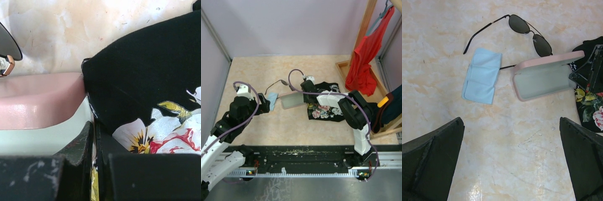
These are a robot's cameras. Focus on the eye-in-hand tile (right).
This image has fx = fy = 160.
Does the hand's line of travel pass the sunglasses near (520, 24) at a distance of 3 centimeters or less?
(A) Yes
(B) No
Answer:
(B)
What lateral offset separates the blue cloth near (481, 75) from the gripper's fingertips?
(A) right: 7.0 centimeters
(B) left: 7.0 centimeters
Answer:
(B)
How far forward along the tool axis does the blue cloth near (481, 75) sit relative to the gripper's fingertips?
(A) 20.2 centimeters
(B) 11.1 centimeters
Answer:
(A)
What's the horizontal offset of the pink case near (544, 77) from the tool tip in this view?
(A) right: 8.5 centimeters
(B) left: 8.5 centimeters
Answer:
(A)
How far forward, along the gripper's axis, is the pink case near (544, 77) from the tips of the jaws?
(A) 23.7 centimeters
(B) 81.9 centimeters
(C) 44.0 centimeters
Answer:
(A)
